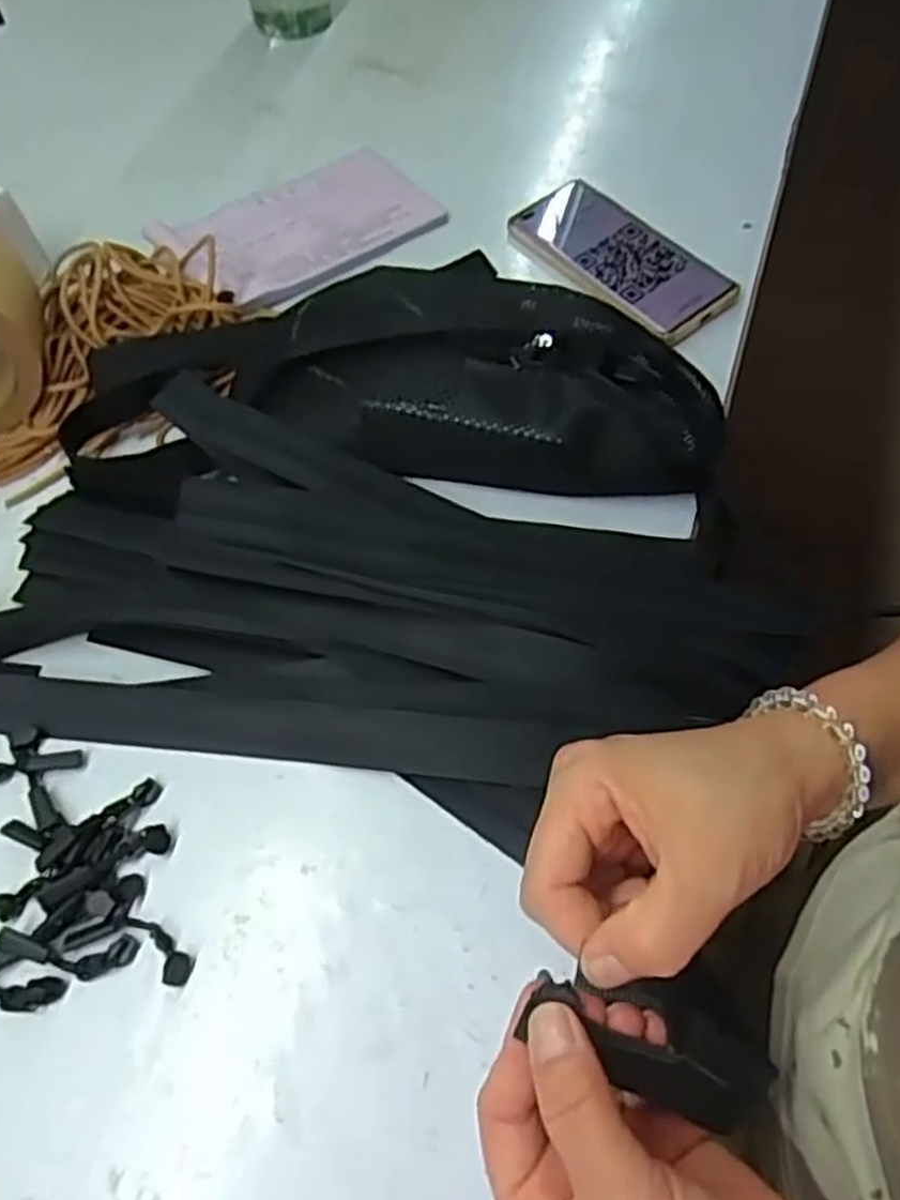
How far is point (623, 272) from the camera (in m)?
0.600
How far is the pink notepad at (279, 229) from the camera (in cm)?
62.3
